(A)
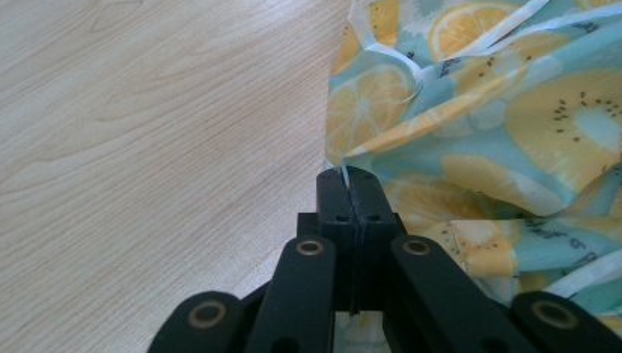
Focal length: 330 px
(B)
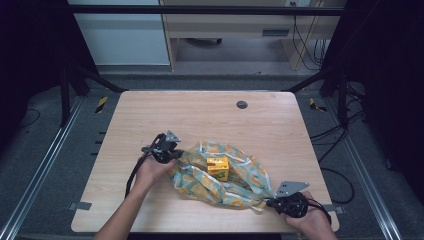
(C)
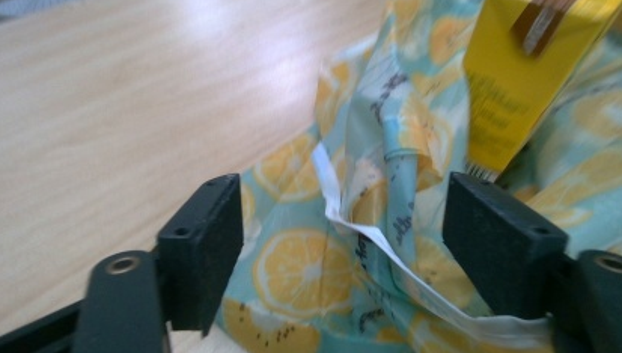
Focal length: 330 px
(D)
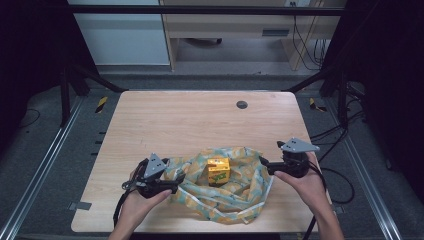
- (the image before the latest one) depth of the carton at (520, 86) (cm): 14.0
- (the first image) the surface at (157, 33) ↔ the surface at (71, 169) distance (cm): 8.0
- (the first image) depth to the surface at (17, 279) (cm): 12.6
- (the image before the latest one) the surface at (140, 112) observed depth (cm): 24.9
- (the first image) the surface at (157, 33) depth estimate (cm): 16.9
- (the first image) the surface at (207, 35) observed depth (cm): 16.8
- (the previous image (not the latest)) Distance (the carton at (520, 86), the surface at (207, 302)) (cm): 14.7
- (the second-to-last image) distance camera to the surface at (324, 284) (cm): 15.2
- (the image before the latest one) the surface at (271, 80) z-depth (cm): 26.5
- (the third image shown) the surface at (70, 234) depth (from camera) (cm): 18.7
